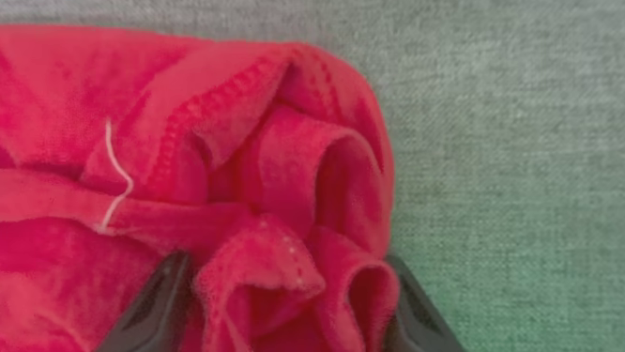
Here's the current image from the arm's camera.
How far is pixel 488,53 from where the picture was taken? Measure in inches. Somewhere near 3.8in.
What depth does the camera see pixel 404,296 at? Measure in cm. The depth is 8.9cm.
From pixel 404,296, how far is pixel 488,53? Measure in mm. That's roughly 51mm.
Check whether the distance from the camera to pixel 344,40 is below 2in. No
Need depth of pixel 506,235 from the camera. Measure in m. The depth is 0.097m.
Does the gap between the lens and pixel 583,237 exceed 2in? Yes
